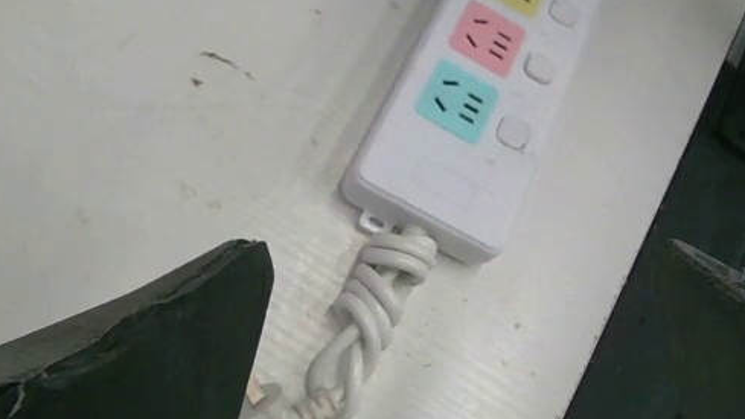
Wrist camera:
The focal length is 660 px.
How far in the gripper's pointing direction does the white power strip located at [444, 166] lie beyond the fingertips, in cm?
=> about 12.1 cm
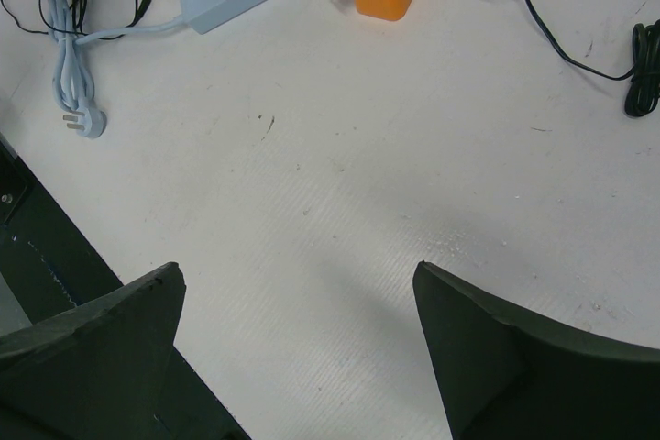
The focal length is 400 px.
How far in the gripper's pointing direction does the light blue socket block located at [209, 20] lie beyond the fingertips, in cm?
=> about 35.2 cm
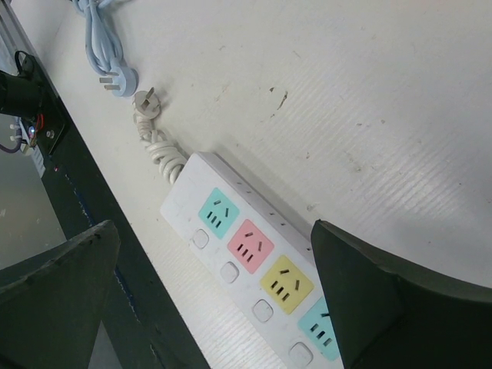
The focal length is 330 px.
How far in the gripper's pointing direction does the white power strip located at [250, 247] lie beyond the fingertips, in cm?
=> about 5.5 cm
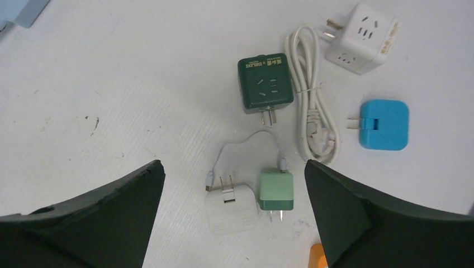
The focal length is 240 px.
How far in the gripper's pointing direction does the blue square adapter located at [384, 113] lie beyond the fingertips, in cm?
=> about 13.3 cm
